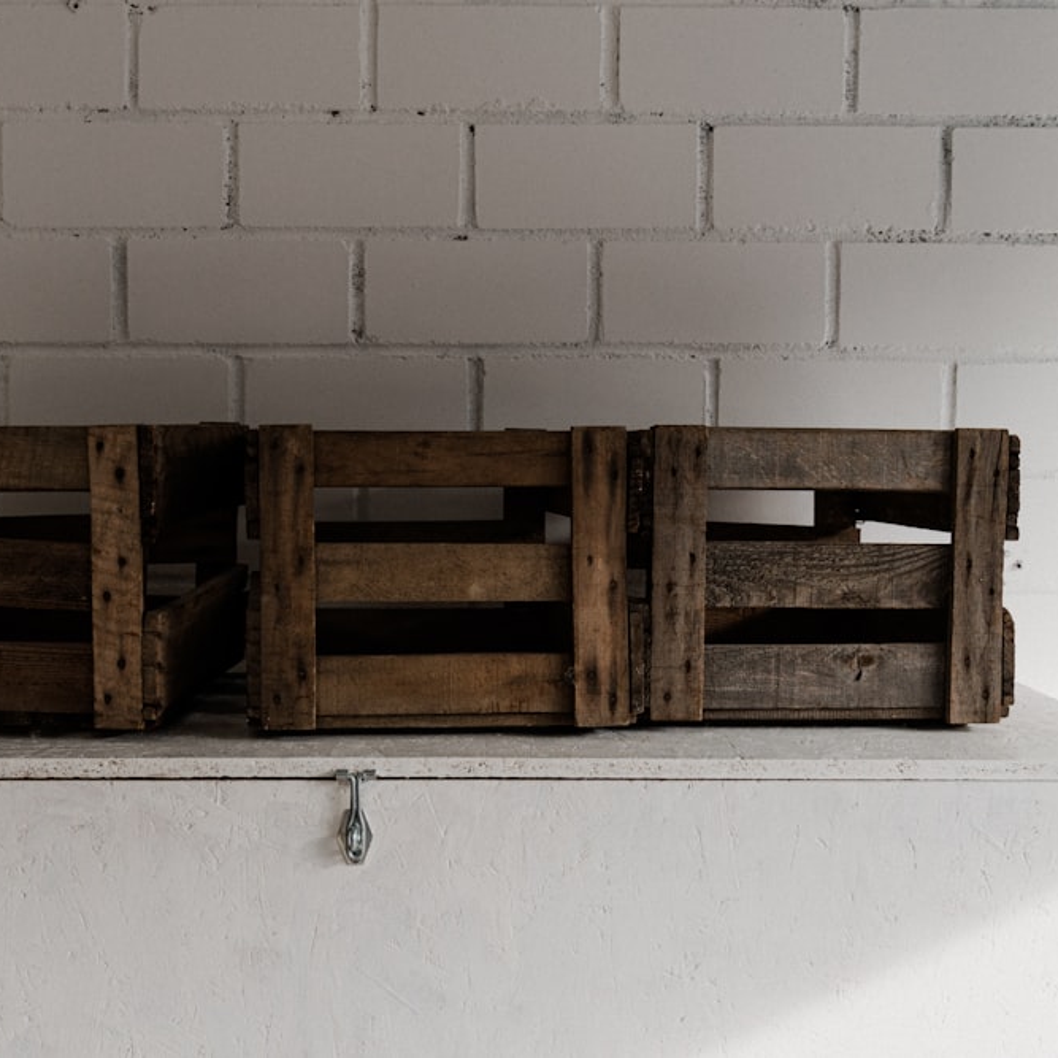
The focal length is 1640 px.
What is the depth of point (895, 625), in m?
1.60
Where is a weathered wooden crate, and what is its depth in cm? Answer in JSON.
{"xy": [3, 573], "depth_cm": 146.2}
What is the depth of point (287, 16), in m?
1.88
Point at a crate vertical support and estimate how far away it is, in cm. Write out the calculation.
Position in the image: (116, 579)
Opposite edges: (113, 427), (119, 728)
Apparent size = sqrt((119 - 113)**2 + (728 - 427)**2) = 301 px
True size ~ 26.4 cm
Depth = focal length * true size / apparent size = 1640 * 26.4 / 301 = 143.8 cm
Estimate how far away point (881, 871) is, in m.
1.41
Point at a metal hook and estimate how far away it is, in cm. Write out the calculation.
Position in the image: (356, 819)
Opposite edges: (354, 771), (356, 863)
Apparent size = sqrt((356 - 354)**2 + (863 - 771)**2) = 92 px
True size ~ 7.8 cm
Depth = focal length * true size / apparent size = 1640 * 7.8 / 92 = 139.0 cm
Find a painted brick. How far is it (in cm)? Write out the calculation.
Position in the image: (825, 178)
Opposite edges: (711, 178), (939, 176)
Apparent size = sqrt((939 - 711)**2 + (178 - 176)**2) = 228 px
True size ~ 26.5 cm
Depth = focal length * true size / apparent size = 1640 * 26.5 / 228 = 190.6 cm
